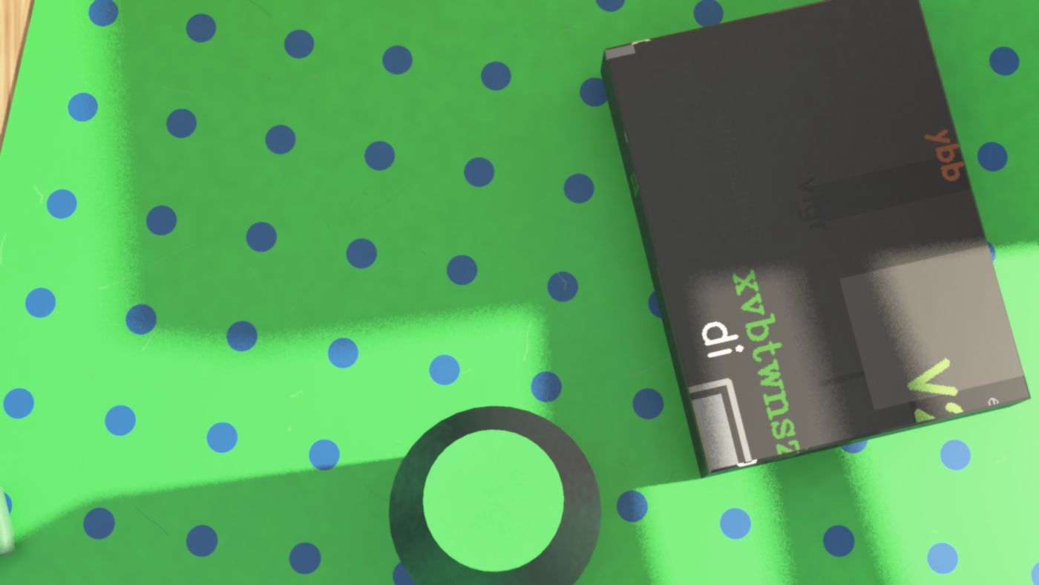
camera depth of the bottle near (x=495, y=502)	14.9 in
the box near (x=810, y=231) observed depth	20.7 in
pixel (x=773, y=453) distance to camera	20.3 in
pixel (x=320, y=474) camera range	21.2 in
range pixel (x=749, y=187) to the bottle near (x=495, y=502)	7.2 in
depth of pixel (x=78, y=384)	21.3 in
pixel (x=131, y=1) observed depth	22.2 in
